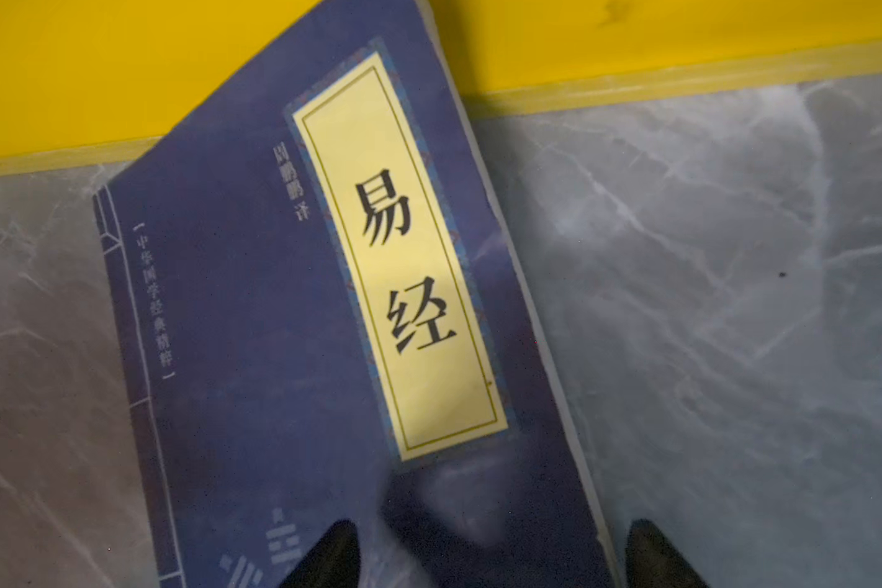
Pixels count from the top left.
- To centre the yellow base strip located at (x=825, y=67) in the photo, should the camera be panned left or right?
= right
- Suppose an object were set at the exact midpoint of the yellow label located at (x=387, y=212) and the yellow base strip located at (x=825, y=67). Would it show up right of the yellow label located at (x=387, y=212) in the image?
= yes
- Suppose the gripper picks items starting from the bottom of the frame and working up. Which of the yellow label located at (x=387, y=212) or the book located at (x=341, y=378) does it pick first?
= the book
